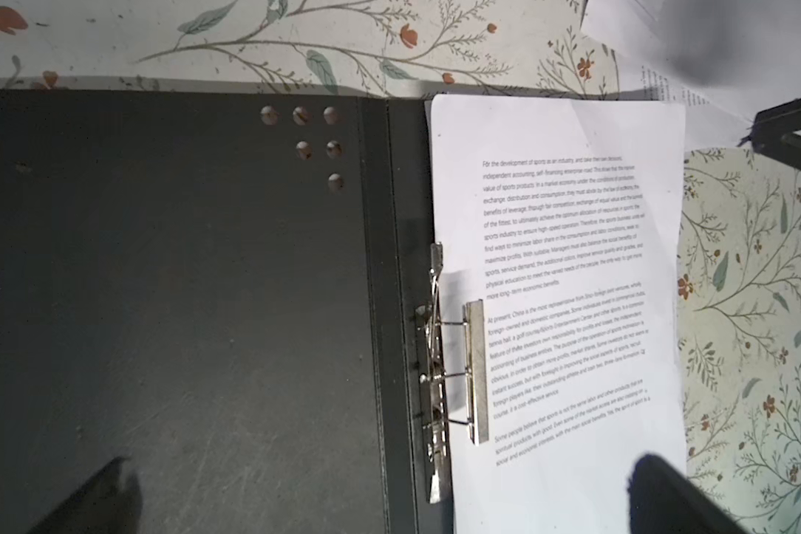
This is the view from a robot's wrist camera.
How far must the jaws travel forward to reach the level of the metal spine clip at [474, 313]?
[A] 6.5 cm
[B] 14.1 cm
B
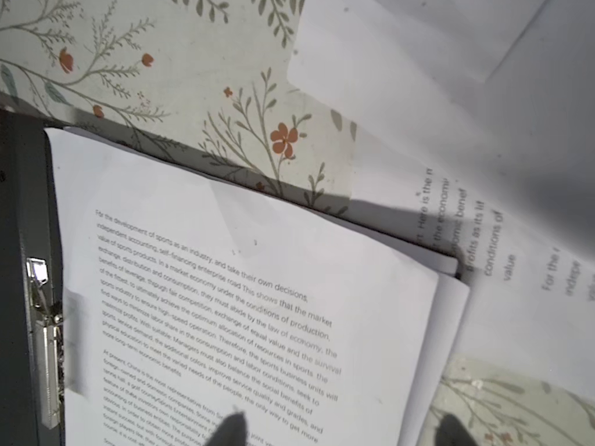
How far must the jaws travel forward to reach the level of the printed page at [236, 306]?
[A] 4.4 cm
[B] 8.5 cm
B
